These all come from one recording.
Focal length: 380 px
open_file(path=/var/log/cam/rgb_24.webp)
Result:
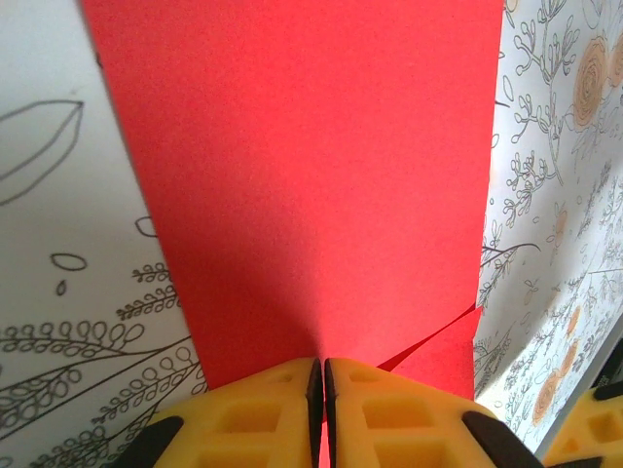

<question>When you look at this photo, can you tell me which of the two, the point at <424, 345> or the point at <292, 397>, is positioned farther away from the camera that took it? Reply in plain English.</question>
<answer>It would be the point at <424, 345>.</answer>
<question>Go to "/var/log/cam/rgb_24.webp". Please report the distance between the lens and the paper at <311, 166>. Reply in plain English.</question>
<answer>Maybe 3.1 inches.</answer>
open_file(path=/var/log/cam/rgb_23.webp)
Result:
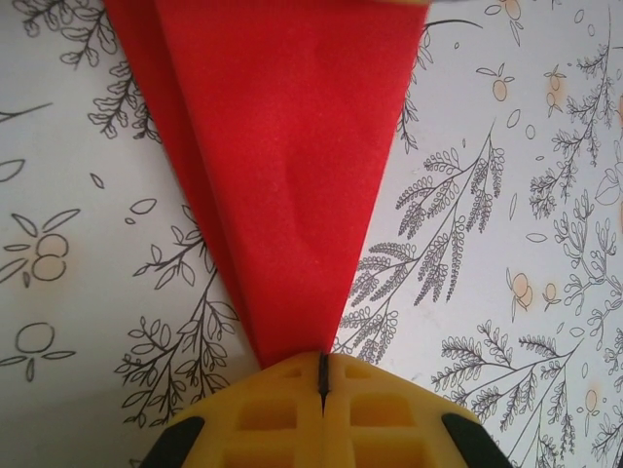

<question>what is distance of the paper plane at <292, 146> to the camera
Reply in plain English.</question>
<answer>3.3 inches from the camera.</answer>
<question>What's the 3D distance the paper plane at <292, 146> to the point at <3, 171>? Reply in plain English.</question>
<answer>Roughly 2.1 inches in a straight line.</answer>
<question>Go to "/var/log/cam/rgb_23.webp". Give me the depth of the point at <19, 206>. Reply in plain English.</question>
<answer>Roughly 2.7 inches.</answer>
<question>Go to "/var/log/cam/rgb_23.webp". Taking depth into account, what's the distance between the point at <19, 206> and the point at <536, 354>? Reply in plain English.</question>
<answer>The distance is about 6.6 inches.</answer>
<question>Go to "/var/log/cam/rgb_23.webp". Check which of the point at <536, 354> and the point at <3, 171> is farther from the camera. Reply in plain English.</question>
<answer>I think the point at <536, 354>.</answer>
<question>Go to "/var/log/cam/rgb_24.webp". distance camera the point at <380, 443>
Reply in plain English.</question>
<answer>Maybe 2.2 inches.</answer>
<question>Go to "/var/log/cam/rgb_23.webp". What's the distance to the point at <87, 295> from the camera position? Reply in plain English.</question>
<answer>2.9 inches, roughly.</answer>
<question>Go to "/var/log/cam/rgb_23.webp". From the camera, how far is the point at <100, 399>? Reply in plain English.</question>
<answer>About 2.9 inches.</answer>
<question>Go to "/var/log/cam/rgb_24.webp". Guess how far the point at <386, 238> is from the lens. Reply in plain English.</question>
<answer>The depth is 3.9 inches.</answer>
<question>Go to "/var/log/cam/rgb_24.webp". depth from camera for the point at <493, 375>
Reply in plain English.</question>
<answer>That's 7.1 inches.</answer>
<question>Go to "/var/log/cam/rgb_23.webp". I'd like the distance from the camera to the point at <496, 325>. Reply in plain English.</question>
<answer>Around 5.2 inches.</answer>
